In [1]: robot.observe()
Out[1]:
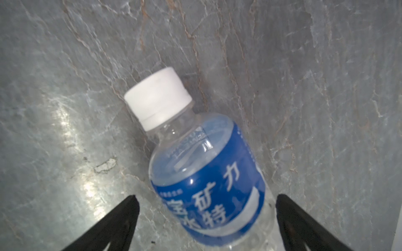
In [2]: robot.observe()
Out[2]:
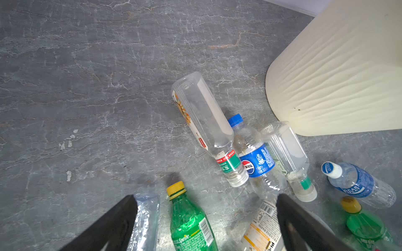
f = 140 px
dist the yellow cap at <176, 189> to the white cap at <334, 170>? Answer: 34.2 centimeters
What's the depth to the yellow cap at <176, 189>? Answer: 23.8 centimeters
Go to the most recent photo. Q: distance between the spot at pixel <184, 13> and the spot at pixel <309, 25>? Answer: 27.3 centimeters
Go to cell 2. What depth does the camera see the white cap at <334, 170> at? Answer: 31.1 centimeters
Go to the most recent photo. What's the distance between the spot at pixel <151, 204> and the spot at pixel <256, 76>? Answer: 35.0 centimeters
